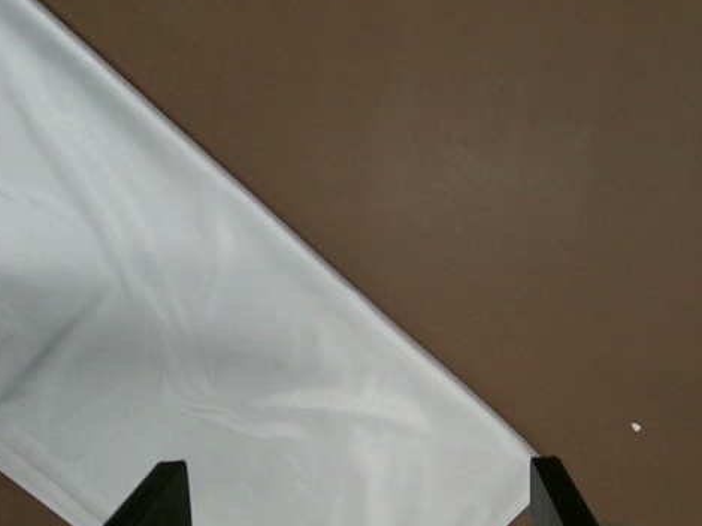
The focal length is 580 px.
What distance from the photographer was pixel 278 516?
564 millimetres

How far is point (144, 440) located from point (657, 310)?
20.23 inches

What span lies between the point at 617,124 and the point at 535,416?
11.72 inches

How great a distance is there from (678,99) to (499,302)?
0.877 feet

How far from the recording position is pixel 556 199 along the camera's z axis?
544mm

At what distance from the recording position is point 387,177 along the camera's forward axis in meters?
0.54

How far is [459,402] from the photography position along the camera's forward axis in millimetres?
555

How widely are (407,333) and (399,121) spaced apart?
20.0 cm

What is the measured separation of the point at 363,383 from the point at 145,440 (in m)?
0.21

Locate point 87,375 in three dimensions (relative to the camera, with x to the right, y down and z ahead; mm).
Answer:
(-241, 103, 551)

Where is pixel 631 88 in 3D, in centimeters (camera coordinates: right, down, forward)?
(27.2, -16.9, 53.6)

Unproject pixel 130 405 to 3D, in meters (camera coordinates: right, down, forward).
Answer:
(-0.203, 0.132, 0.554)

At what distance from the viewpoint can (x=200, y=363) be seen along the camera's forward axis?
1.799 feet

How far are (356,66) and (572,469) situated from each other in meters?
0.45

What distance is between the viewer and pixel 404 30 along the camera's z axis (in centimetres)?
52.5

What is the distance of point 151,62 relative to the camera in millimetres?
523

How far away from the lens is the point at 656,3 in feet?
1.73

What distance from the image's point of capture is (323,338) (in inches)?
21.58
